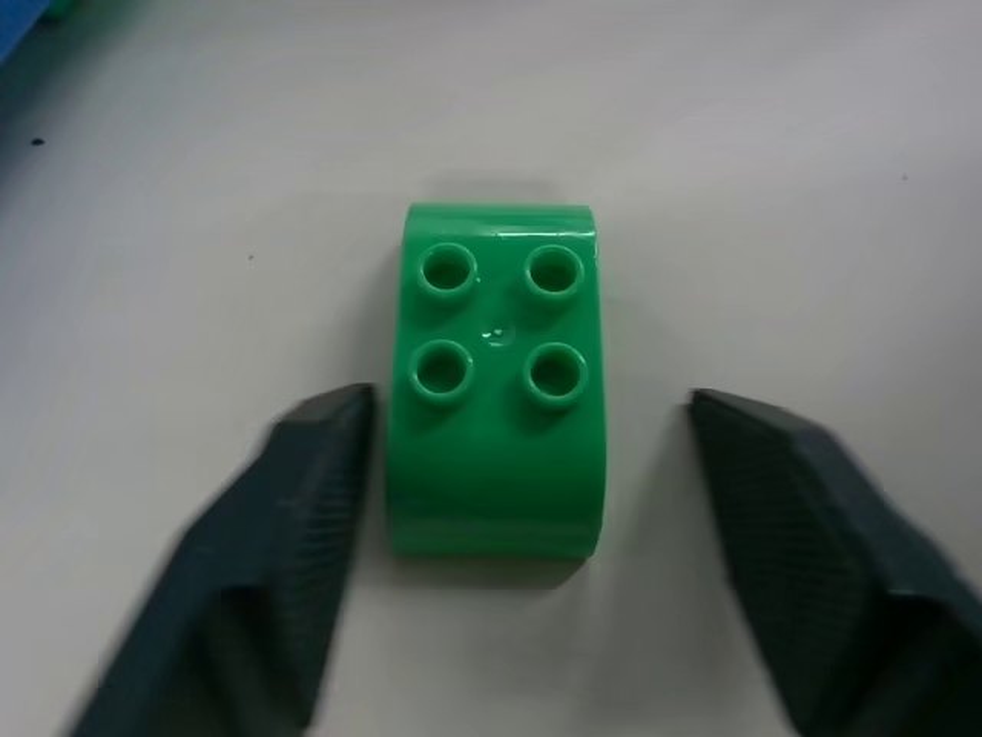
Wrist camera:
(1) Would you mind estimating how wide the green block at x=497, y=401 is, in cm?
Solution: 2.9 cm.
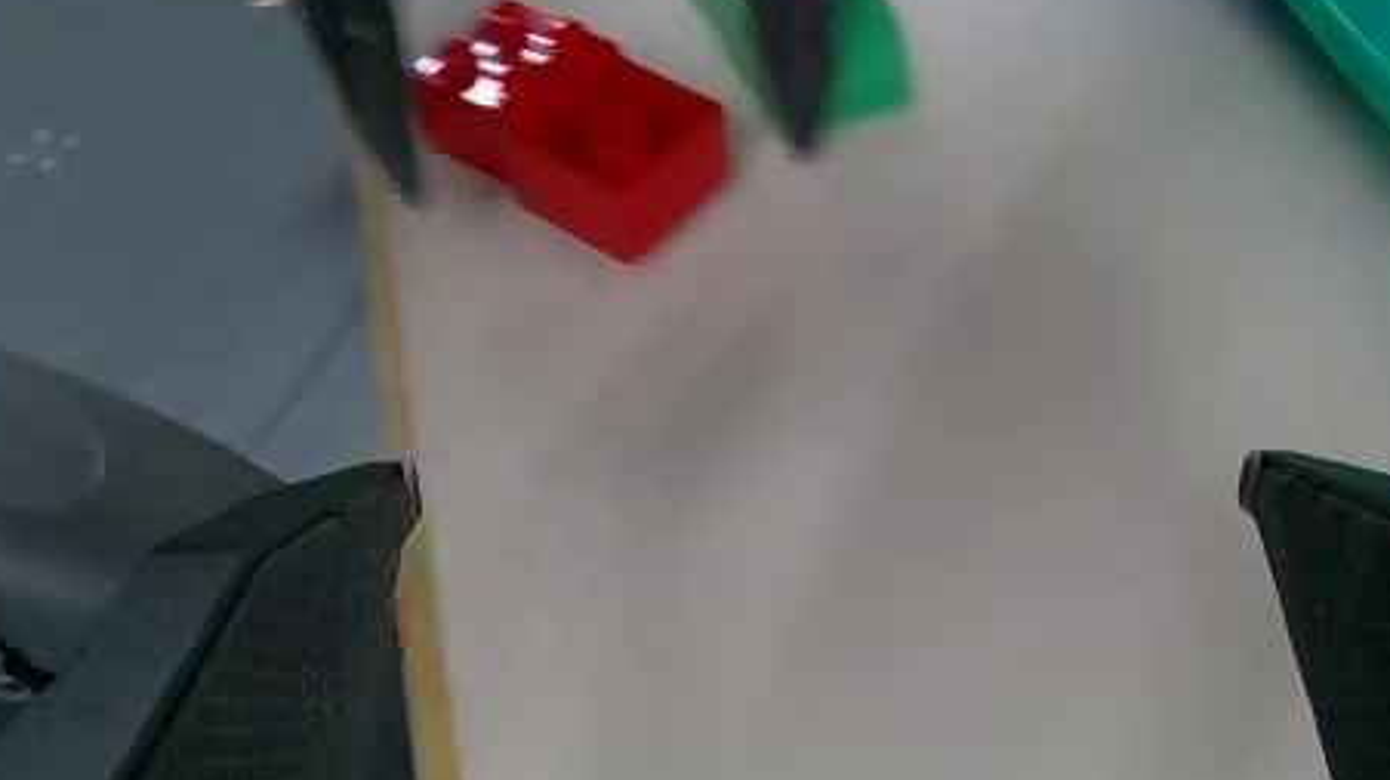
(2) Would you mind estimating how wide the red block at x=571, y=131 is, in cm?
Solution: 3.5 cm.
